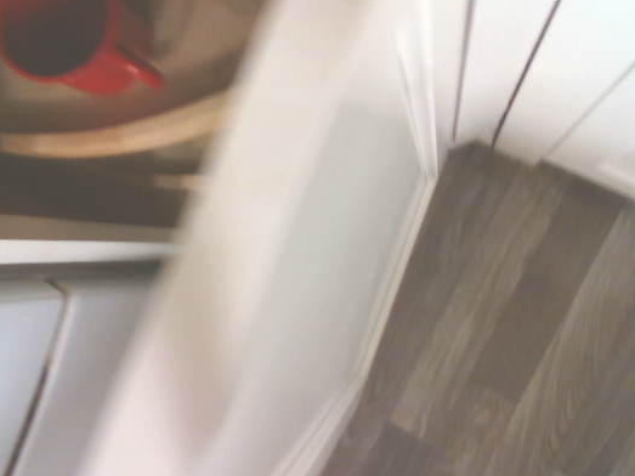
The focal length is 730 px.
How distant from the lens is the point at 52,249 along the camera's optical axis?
2.081 feet

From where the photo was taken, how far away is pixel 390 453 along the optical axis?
96.4 centimetres

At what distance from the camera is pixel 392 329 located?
0.958m

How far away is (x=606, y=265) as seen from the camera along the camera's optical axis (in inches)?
36.15

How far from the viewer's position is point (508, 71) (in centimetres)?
56.8

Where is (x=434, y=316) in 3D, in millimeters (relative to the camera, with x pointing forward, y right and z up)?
(951, 149, -100)

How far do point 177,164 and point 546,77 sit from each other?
41.9 cm

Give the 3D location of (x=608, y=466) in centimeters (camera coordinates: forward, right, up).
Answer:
(92.1, 35.4, -27.8)

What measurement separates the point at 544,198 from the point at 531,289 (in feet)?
0.375

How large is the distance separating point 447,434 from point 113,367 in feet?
1.398

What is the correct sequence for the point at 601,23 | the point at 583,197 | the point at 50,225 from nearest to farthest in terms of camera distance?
the point at 601,23 → the point at 50,225 → the point at 583,197

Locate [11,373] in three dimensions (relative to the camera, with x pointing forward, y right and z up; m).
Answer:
(0.646, -0.269, -0.119)

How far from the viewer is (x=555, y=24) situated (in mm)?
453

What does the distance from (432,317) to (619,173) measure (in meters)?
0.288

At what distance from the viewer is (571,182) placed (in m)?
0.922

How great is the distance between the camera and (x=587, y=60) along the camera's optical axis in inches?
19.44

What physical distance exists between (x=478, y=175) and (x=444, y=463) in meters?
0.368

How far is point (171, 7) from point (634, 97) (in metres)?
0.341

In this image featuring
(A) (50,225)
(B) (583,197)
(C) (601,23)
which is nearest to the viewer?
(C) (601,23)

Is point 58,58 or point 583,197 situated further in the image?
point 583,197

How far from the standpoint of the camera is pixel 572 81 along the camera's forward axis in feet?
1.811

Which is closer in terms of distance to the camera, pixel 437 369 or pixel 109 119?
pixel 109 119
